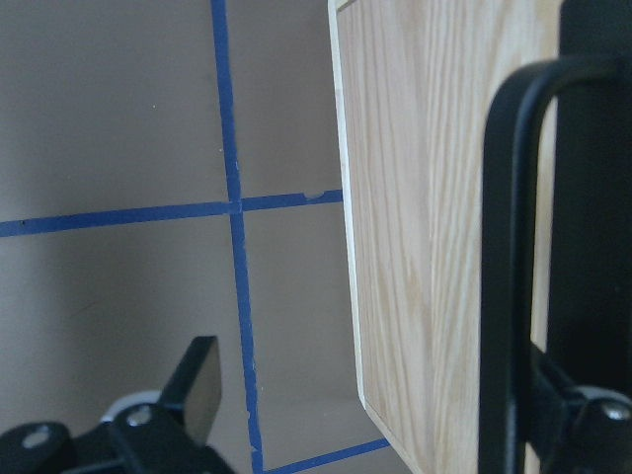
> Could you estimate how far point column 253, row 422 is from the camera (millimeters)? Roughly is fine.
around 379 mm
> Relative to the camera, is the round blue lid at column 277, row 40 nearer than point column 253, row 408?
No round blue lid in view, so I can't say.
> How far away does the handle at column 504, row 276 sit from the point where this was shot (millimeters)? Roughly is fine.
around 113 mm
